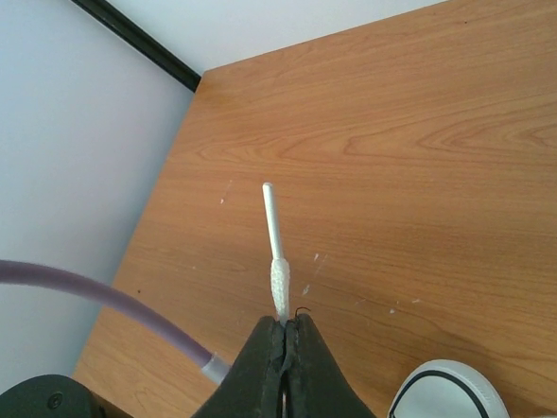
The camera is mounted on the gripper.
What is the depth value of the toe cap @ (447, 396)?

Approximately 25.6 cm.

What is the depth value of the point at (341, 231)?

Approximately 41.1 cm.

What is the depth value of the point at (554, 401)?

Approximately 25.1 cm.

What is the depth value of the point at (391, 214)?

Approximately 38.0 cm.

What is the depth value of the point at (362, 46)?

Approximately 50.5 cm.

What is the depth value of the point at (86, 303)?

Approximately 69.6 cm.

